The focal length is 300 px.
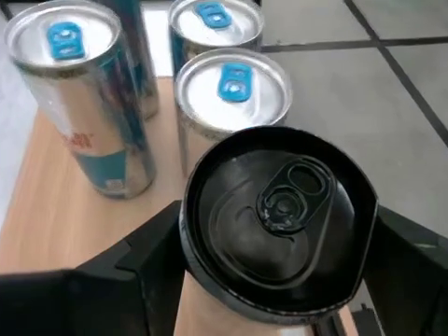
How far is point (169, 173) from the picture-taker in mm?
262

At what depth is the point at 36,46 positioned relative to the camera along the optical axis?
0.473 feet

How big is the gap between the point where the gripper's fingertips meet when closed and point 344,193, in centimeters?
3.1

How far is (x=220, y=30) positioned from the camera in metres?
0.16

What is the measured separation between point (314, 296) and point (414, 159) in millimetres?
1428

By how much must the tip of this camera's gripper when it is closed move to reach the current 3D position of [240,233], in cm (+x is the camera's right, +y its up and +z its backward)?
(-1.2, 0.1, 2.7)

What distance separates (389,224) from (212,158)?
2.13 inches

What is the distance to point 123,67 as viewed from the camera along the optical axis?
160mm

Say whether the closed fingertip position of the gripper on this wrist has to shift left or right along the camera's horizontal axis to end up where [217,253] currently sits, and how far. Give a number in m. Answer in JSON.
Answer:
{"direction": "left", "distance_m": 0.018}

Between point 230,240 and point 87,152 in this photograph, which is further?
point 87,152

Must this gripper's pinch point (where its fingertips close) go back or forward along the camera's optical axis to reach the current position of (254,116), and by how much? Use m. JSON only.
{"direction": "forward", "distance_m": 0.019}

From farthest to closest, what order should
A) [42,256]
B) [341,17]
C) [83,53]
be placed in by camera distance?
[341,17]
[42,256]
[83,53]

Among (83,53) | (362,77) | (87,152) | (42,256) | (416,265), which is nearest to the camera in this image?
(416,265)

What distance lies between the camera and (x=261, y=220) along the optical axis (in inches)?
3.17

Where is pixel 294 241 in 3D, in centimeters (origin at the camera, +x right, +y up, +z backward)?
(1.9, -1.9, -7.9)

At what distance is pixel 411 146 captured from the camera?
4.277 feet

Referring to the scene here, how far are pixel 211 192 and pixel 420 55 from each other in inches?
81.66

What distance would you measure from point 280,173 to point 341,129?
1.35m

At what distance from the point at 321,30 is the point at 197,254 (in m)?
1.94

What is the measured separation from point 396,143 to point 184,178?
1324 millimetres

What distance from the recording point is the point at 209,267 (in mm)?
76

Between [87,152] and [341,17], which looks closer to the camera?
[87,152]

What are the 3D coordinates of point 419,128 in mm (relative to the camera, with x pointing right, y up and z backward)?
(924, 187, -1373)

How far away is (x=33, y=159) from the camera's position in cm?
26.3

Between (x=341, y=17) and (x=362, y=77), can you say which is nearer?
(x=362, y=77)

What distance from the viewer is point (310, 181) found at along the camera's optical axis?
8.7cm

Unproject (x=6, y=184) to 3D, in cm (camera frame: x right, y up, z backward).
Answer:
(-21.0, -1.6, -30.0)
